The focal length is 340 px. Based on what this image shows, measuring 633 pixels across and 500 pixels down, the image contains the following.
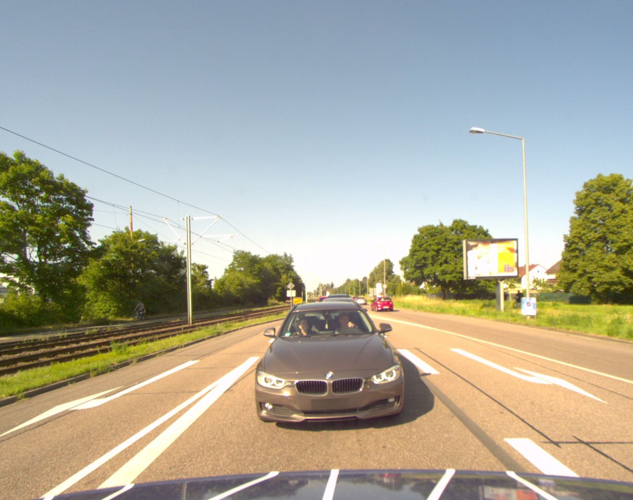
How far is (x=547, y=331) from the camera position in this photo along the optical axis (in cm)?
1352

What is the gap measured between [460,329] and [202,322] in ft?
63.4

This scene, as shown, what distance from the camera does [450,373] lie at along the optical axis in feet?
22.0

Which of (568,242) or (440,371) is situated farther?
(568,242)

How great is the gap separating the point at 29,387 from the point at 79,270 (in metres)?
22.5

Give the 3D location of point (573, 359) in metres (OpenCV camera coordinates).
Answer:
(6.54, 2.76, 7.99)

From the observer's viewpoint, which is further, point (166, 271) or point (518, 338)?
point (166, 271)

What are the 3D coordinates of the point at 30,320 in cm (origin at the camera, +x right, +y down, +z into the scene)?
(-1871, 474, 2316)

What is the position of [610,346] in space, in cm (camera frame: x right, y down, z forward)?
(954, 309, 1019)

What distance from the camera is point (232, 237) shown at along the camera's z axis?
23338 mm

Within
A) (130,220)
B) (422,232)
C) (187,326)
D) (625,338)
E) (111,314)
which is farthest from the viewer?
(422,232)

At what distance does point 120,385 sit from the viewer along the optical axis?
7147mm

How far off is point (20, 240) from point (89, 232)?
408 cm

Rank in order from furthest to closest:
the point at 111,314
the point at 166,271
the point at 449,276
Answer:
the point at 449,276
the point at 166,271
the point at 111,314

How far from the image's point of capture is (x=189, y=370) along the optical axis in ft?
27.2

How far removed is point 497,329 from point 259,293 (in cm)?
6237

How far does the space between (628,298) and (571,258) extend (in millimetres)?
10265

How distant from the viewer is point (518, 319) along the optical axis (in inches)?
668

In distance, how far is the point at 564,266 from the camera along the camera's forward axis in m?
40.3

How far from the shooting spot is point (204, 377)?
7.40 metres

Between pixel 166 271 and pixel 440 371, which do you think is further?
pixel 166 271

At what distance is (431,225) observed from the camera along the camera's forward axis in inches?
2605

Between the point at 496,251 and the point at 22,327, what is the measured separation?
1258 inches
